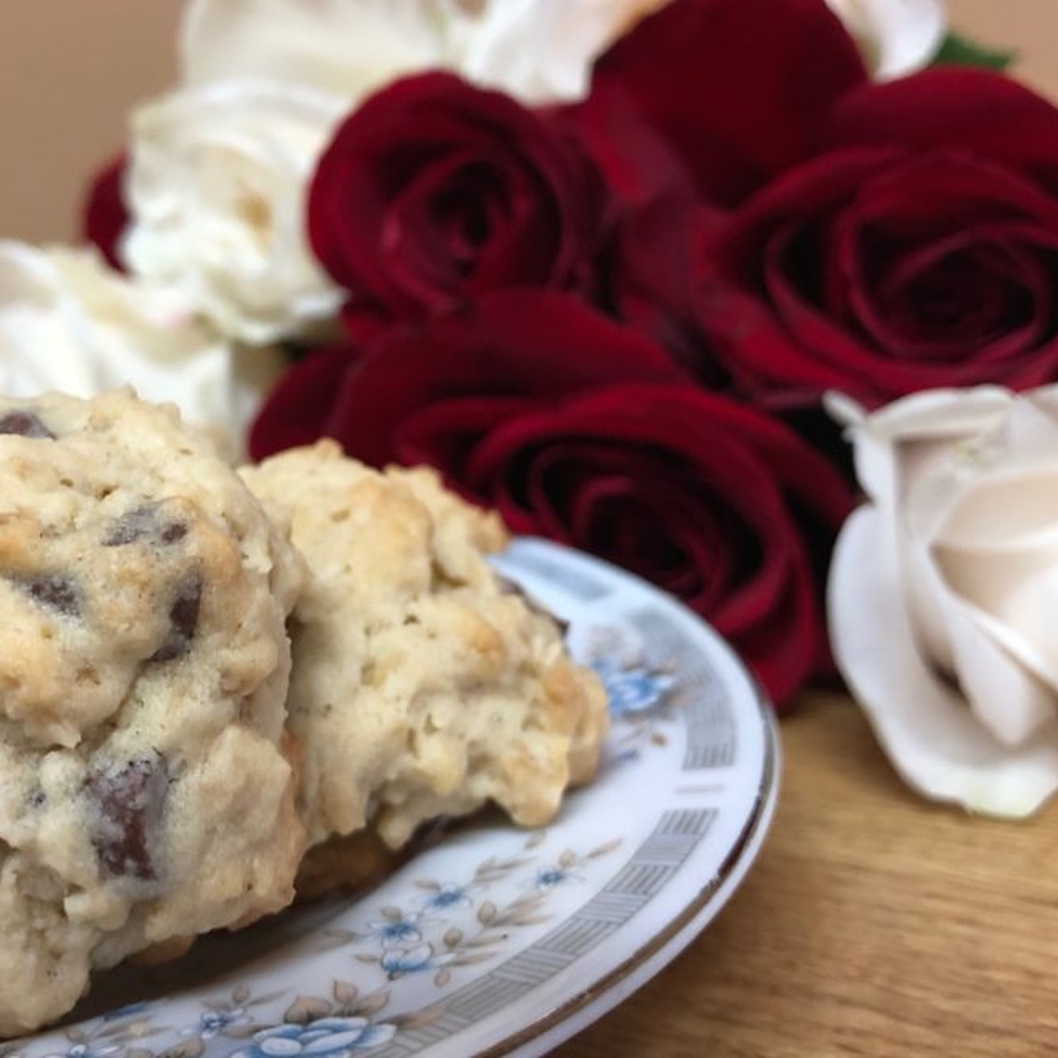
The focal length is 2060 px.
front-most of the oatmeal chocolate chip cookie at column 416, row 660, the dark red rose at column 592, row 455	oatmeal chocolate chip cookie
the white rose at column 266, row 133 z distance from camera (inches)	14
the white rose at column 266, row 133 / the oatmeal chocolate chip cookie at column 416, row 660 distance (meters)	0.16
